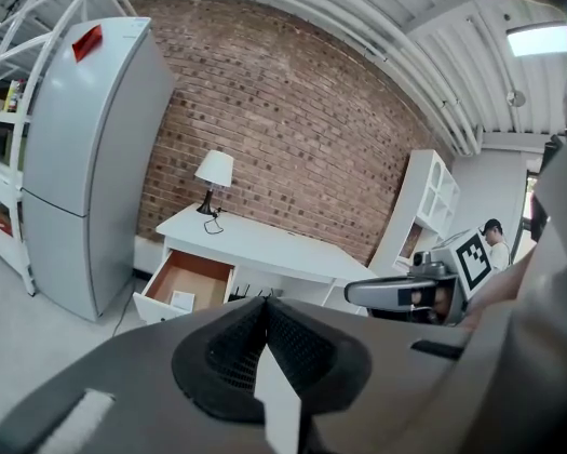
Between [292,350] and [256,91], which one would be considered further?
[256,91]

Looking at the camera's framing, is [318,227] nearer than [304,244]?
No

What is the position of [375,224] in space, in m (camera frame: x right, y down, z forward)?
(0.965, -0.022, 1.637)

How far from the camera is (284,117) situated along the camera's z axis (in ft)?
3.489

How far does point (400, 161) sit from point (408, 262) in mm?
1205

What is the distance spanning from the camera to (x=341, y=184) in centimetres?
136.9

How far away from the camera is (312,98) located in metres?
1.080

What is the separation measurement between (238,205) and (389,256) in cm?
149.3

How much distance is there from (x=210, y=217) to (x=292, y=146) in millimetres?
788

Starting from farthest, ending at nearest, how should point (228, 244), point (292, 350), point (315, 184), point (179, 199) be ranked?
point (315, 184) > point (179, 199) > point (228, 244) > point (292, 350)

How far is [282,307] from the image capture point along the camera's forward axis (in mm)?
99

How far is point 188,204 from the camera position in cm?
103.9

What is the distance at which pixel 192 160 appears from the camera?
0.963 m

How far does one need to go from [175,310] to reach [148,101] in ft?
3.270

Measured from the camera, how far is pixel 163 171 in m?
0.916

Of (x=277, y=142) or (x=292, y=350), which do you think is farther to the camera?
(x=277, y=142)

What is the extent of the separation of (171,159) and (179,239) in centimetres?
75.3

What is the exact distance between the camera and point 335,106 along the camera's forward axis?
1.151 meters

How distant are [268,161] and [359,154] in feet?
2.736

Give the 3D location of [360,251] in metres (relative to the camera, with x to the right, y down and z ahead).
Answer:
(0.810, 0.258, 1.673)

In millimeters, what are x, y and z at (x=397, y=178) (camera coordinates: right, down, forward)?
(1246, -499, 1571)

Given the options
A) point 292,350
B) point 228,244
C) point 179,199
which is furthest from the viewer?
point 179,199

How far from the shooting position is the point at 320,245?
4.165 ft
